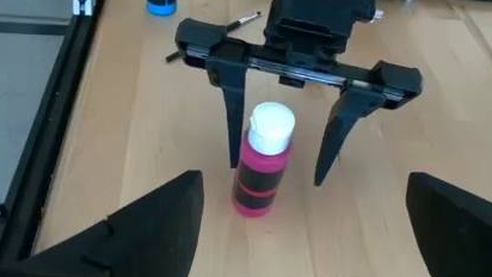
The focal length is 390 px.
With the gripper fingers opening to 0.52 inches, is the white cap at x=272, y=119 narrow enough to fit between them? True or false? False.
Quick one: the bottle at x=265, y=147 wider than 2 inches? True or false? False.
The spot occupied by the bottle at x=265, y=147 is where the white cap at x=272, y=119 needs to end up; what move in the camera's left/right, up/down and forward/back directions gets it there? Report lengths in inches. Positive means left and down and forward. 0.2, 0.7, 0.2
